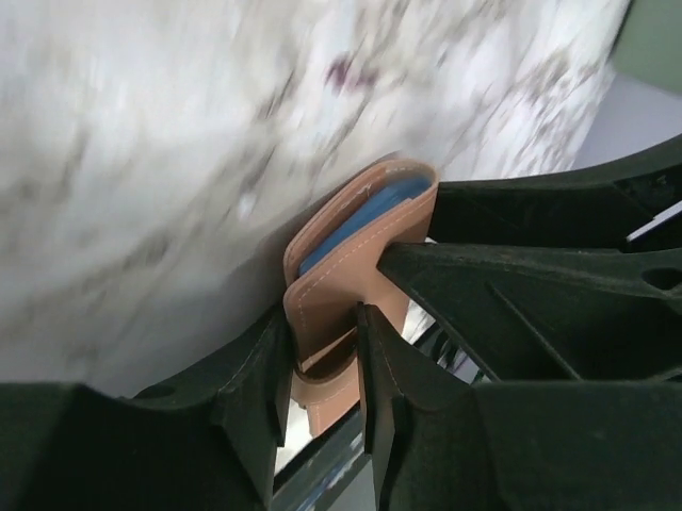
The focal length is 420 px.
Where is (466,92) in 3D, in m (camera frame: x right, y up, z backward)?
(0.056, 0.078, -0.193)

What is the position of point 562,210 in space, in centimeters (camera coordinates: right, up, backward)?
(8.6, 2.0, -16.5)

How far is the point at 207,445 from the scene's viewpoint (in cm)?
6.4

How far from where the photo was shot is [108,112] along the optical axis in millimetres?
74

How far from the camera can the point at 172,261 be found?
10.1 centimetres

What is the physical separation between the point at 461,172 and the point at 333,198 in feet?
0.416

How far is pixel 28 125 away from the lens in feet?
0.214

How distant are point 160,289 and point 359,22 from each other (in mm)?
89

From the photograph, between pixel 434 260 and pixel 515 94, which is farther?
pixel 515 94

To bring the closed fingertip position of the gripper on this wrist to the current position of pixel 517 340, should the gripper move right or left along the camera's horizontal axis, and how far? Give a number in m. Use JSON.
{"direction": "right", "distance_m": 0.062}

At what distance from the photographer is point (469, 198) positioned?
17.2cm

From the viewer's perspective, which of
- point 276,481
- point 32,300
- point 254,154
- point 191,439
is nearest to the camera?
point 191,439

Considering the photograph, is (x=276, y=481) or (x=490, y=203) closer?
(x=490, y=203)

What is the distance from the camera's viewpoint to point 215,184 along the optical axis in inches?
3.98

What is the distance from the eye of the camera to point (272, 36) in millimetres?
94

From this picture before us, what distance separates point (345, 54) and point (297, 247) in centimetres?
5.8

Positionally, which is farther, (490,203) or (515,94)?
(515,94)

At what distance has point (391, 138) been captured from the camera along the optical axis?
0.519 ft

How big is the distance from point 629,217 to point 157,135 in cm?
16.6

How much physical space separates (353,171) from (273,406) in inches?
3.21

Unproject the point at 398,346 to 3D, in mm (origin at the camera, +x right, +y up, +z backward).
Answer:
(13, -21, -101)

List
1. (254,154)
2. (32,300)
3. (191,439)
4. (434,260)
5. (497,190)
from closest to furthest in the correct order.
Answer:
(191,439), (32,300), (254,154), (434,260), (497,190)

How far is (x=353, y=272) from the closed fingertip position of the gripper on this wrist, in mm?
23

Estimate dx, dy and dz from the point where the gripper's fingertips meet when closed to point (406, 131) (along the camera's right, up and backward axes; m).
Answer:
(0.031, 0.070, -0.015)

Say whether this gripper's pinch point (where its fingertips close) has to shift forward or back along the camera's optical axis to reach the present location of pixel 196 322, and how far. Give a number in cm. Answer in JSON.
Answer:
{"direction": "back", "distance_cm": 3.0}

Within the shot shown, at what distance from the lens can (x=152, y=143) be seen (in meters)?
0.083
